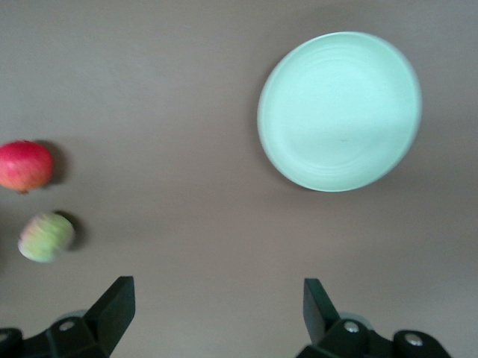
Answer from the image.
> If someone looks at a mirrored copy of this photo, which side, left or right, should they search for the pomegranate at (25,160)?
Right.
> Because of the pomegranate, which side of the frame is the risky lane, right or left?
Left.
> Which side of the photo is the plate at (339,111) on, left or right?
Right.
